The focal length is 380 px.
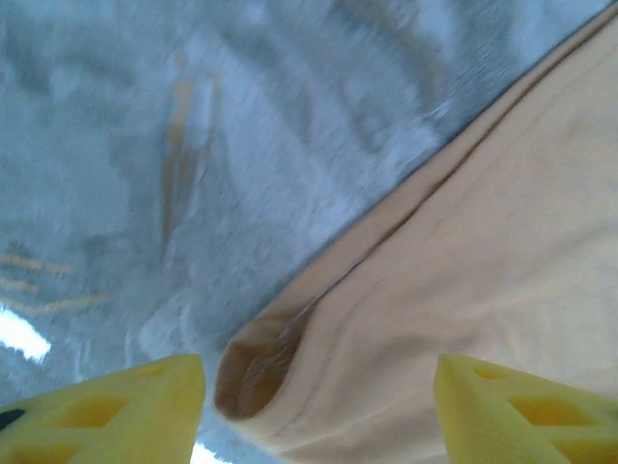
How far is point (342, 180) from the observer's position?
0.129 meters

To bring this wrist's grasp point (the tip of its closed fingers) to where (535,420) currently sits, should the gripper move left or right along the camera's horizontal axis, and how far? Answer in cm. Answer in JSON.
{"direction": "right", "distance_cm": 4.0}

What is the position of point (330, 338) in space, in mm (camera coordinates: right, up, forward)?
(6, -39, 138)

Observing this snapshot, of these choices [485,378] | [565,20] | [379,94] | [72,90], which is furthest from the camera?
[565,20]

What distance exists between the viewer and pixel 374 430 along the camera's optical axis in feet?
0.499

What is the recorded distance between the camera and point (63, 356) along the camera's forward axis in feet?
0.359

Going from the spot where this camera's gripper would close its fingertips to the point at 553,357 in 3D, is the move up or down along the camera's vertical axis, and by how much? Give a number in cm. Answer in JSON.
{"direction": "down", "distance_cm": 2.5}

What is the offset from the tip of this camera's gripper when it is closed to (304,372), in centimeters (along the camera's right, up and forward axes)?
(-0.5, -1.5, 4.4)

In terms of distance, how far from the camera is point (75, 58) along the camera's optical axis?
98 millimetres

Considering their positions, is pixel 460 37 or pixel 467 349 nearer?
pixel 460 37

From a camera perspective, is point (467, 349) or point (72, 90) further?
point (467, 349)

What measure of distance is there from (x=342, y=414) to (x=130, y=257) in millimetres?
96

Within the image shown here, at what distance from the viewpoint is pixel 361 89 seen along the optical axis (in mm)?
126

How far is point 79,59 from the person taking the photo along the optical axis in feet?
0.324

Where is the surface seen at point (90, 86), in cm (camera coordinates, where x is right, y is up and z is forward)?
(-6.0, 3.9, 10.0)

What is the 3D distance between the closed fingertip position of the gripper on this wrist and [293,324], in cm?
4.0

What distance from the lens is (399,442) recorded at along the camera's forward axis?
0.158 m

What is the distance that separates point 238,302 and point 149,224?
0.037m

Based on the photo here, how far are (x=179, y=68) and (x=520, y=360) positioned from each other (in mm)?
184

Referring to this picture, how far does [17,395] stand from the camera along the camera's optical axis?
0.352 feet

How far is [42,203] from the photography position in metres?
0.101

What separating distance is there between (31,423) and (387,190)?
11.4cm

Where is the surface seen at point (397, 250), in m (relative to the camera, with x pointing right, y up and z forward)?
(0.031, -0.007, 0.141)

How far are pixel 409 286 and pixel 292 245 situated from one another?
0.051 metres

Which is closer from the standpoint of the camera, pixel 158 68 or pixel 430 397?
pixel 158 68

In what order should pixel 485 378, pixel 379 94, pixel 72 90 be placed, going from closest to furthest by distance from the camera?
pixel 485 378 → pixel 72 90 → pixel 379 94

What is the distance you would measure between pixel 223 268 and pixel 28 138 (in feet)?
0.205
